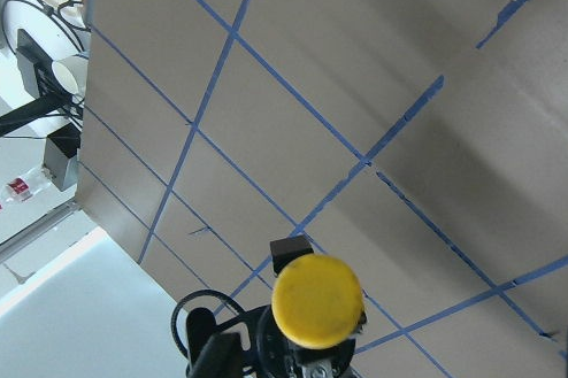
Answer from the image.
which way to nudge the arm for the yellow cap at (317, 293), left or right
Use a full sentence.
Aligning the TCP with the yellow cap at (317, 293) requires a shift to the left.

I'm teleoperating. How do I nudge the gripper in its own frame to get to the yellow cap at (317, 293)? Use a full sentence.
The TCP reaches the yellow cap at (317, 293) after a tool-frame translation of 0.040m left, 0.053m down and 0.174m forward.

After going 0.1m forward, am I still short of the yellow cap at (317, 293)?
yes

